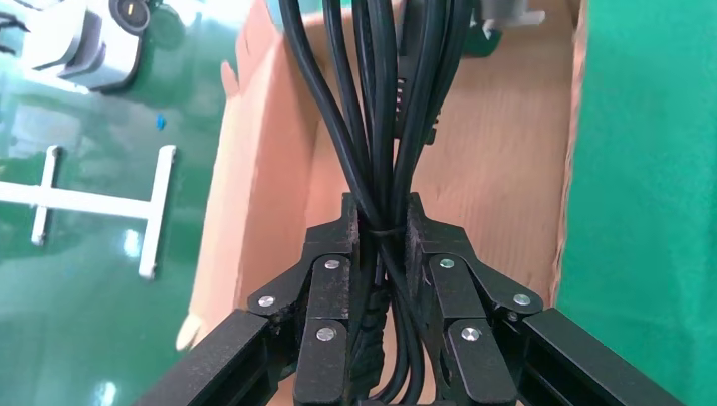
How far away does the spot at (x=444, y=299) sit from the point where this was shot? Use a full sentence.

The distance from the camera to the spot at (x=444, y=299) is 10.5cm.

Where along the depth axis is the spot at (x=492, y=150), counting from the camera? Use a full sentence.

Seen from the camera, the spot at (x=492, y=150) lies at a depth of 24.8cm.

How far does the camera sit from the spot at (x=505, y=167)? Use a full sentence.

The spot at (x=505, y=167) appears at a camera distance of 24.3cm.

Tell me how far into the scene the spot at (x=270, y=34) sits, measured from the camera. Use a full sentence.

Measured from the camera, the spot at (x=270, y=34) is 29.4cm away.

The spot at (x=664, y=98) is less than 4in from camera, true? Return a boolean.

False

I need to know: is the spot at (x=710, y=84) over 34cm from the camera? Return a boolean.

False

